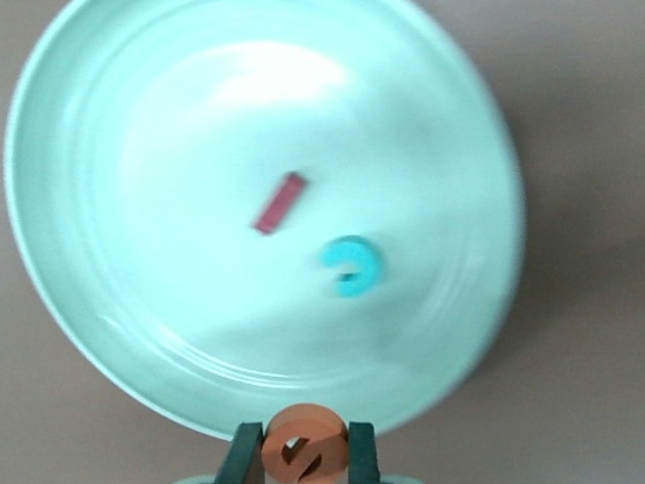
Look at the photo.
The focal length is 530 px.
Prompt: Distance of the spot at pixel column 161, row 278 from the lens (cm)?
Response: 23 centimetres

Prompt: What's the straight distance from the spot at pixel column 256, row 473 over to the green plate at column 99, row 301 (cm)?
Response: 12 centimetres

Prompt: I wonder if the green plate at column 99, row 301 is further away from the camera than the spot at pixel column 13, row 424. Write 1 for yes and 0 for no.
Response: 0

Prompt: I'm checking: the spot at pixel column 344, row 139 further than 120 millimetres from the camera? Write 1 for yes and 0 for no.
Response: 1

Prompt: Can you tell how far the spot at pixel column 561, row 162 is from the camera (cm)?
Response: 20 centimetres

